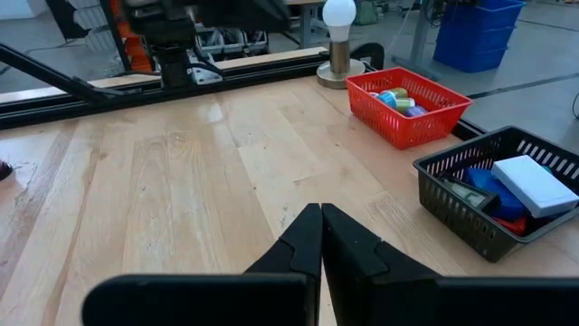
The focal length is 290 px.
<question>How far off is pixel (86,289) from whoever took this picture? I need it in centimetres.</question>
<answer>25.1 centimetres</answer>
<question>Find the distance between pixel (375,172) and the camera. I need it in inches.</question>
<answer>14.3 inches</answer>
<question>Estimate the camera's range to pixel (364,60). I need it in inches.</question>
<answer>25.6 inches</answer>
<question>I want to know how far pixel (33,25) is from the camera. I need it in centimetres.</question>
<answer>378.0 centimetres</answer>
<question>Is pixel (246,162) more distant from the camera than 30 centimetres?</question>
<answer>yes</answer>
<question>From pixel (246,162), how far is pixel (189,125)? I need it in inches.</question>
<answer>5.9 inches</answer>
